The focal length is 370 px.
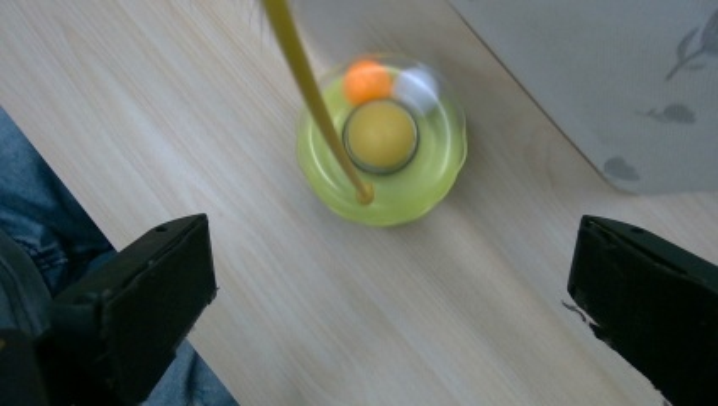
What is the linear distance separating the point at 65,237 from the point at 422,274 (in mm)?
296

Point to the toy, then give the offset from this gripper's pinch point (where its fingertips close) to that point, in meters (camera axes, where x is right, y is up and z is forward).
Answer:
(381, 159), offset (0.003, 0.027, 0.067)

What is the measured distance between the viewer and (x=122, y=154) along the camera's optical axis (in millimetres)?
241

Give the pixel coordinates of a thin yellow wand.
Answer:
(309, 83)

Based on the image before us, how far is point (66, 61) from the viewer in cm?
24.6

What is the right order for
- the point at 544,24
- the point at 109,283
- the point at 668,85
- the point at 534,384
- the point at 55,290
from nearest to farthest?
the point at 109,283
the point at 668,85
the point at 544,24
the point at 534,384
the point at 55,290

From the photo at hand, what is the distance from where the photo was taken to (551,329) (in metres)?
0.223

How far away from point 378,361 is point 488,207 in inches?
4.62

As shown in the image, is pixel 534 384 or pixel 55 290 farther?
pixel 55 290

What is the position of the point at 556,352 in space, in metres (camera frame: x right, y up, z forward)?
(0.121, -0.092, 0.223)

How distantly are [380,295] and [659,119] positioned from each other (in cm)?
16.6

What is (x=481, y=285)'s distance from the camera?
22.6 centimetres

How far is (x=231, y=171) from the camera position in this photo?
0.779 feet

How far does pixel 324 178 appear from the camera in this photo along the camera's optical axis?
18.8 centimetres

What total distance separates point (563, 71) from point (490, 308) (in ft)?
0.458

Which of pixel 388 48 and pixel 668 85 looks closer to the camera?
pixel 668 85

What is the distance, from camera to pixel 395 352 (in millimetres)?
227

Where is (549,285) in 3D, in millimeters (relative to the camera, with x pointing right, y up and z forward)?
(117, -51, 225)

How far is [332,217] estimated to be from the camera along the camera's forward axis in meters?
0.233
